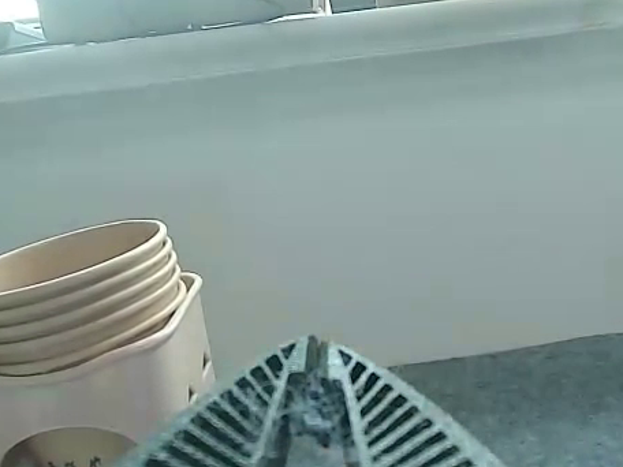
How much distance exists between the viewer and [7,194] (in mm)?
472

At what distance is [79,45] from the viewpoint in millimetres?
419

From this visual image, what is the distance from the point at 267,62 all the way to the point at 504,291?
0.818 feet

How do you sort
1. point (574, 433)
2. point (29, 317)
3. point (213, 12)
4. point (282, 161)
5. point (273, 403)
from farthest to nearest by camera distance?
point (282, 161) > point (213, 12) > point (574, 433) > point (29, 317) > point (273, 403)

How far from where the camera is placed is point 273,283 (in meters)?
0.481

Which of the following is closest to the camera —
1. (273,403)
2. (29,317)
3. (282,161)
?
(273,403)

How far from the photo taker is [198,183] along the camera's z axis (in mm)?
463

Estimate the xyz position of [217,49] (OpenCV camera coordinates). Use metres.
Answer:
(-0.062, -0.123, 0.419)

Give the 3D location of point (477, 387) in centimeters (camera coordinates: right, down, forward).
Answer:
(12.1, 11.2, 44.2)

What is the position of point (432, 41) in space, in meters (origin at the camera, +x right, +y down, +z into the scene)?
(0.083, -0.131, 0.417)

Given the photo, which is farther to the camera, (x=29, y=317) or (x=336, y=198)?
(x=336, y=198)

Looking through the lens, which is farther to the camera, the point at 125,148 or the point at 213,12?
the point at 125,148

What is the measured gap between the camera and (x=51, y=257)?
0.842 feet

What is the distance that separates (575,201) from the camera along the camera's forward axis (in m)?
0.454

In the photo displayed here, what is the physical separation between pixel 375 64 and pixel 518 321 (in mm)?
230

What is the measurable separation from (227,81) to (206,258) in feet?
0.439

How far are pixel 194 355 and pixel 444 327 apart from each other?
0.295m

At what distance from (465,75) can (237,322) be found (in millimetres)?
255

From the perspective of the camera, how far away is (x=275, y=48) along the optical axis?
1.374 ft

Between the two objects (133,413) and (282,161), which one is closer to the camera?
(133,413)

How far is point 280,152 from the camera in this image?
454mm

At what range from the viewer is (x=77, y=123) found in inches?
17.91

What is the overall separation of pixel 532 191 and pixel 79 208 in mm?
337
